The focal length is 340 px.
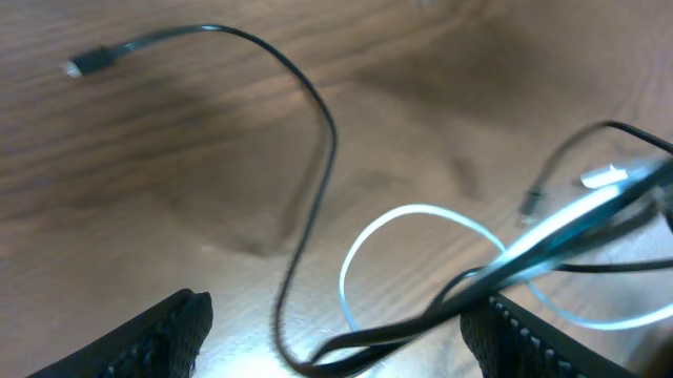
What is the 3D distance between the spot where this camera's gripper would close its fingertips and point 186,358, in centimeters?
4.1

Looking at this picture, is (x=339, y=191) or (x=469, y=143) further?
(x=469, y=143)

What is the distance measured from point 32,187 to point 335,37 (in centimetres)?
23.1

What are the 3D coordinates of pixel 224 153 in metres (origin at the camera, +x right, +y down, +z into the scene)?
(-0.078, -0.025, 0.234)

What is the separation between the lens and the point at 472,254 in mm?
287

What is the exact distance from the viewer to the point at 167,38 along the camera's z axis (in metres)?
0.23

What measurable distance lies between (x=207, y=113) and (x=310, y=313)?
155 millimetres

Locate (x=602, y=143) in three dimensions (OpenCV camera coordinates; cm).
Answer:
(28.6, -5.1, 36.8)

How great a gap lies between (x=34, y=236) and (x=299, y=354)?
0.17 metres

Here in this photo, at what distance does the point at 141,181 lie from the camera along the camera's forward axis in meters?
0.21

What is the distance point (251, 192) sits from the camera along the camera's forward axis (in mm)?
235

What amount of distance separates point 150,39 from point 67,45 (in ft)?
0.16

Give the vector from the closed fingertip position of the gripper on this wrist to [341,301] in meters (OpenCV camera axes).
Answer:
(0.002, 0.046, 0.147)

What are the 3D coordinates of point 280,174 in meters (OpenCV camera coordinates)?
(-0.042, -0.011, 0.244)

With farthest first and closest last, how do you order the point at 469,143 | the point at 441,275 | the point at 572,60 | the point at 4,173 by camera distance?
1. the point at 572,60
2. the point at 469,143
3. the point at 441,275
4. the point at 4,173

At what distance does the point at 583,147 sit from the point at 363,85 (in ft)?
0.83

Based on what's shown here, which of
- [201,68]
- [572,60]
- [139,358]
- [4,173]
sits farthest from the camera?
[572,60]

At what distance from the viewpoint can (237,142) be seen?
0.781 feet

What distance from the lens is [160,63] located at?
9.07 inches

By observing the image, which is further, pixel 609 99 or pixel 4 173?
pixel 609 99

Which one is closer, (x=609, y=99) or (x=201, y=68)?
(x=201, y=68)

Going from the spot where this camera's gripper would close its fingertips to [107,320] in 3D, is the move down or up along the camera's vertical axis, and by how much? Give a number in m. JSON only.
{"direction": "down", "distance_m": 0.042}

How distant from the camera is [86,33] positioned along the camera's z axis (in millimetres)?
219

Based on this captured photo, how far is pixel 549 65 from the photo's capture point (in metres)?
0.36

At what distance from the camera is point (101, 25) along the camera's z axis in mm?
222

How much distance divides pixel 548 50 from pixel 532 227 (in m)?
0.20

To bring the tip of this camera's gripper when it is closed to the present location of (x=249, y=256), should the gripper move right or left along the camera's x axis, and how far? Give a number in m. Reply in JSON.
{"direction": "left", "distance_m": 0.059}
